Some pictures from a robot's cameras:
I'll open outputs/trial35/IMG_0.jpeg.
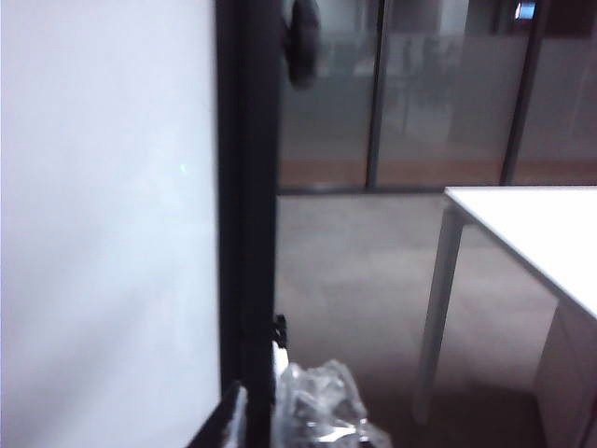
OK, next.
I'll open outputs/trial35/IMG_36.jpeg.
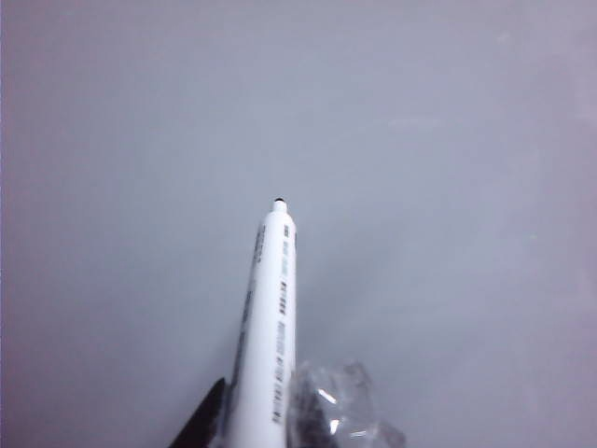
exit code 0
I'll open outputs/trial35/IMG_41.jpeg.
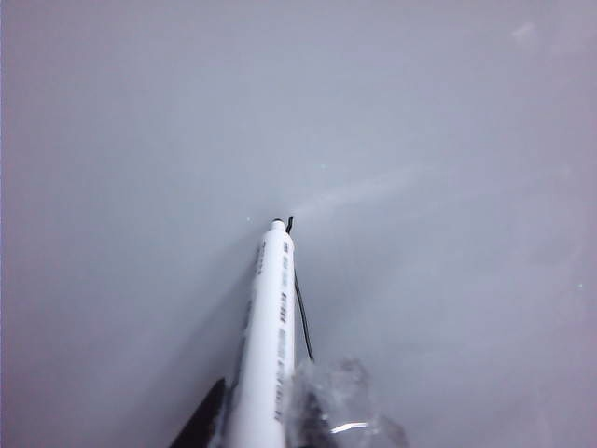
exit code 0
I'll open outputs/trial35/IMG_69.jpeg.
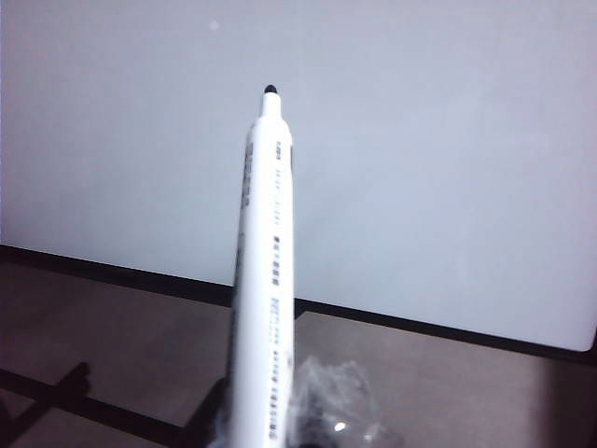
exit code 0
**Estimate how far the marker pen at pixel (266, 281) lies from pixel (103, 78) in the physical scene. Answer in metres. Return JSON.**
{"answer_m": 0.50}

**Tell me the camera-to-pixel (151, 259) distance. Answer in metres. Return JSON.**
{"answer_m": 0.63}

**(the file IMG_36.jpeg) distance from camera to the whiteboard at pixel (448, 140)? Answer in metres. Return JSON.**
{"answer_m": 0.27}

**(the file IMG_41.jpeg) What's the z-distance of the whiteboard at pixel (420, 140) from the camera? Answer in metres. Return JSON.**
{"answer_m": 0.16}

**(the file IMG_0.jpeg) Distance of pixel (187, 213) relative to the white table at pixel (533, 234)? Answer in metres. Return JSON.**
{"answer_m": 0.77}

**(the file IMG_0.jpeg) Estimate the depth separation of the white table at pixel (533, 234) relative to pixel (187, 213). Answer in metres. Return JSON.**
{"answer_m": 0.57}

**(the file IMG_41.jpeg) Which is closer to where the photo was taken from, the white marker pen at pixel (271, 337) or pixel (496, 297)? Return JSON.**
{"answer": "white marker pen at pixel (271, 337)"}

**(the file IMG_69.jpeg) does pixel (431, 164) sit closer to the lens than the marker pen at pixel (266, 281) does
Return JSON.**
{"answer": false}

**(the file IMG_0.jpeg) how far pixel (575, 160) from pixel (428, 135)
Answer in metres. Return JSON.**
{"answer_m": 1.07}

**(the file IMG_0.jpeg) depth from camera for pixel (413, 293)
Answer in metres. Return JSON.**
{"answer_m": 2.08}

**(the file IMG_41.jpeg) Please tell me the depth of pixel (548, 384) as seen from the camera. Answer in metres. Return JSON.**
{"answer_m": 0.18}

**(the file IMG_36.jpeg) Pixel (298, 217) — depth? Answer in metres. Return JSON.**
{"answer_m": 0.32}

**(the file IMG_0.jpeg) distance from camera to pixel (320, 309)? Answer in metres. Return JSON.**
{"answer_m": 1.94}

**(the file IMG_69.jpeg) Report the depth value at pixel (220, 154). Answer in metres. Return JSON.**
{"answer_m": 0.50}

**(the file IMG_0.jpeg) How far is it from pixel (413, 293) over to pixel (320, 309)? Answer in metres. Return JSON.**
{"answer_m": 0.49}

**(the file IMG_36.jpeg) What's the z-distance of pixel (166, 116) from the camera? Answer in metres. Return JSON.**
{"answer_m": 0.33}

